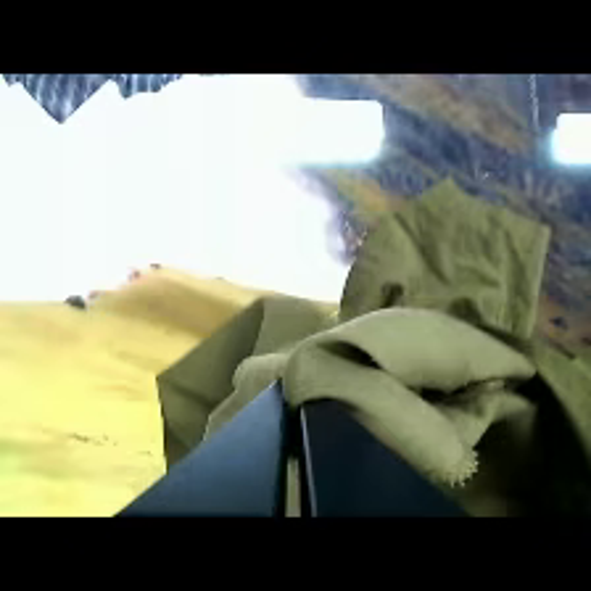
- I want to know how far the point at <283, 109> is from the camera. Answer in m. Return JSON.
- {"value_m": 0.483}
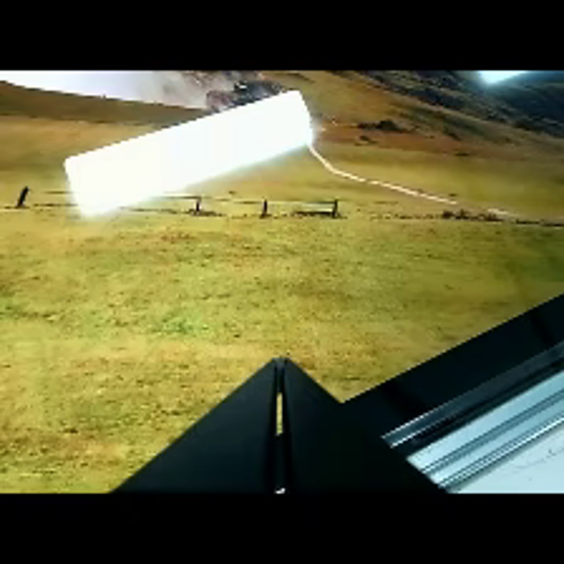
- I want to know how far the point at <547, 295> is from the camera. Answer in m. Return JSON.
- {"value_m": 0.552}
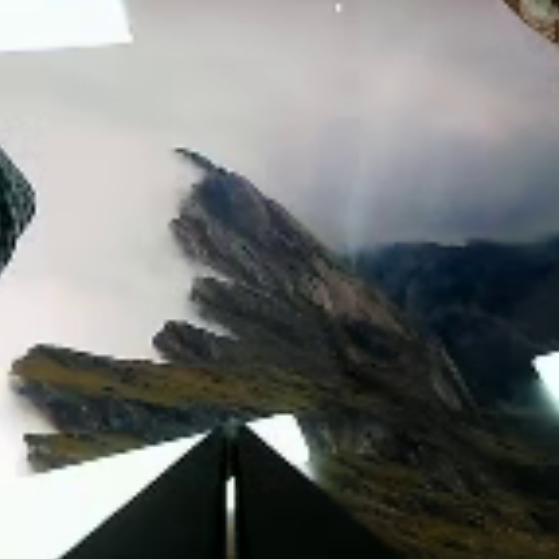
- I want to know how far the point at <95, 150> is from the camera. Answer in m. Return JSON.
- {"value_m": 0.814}
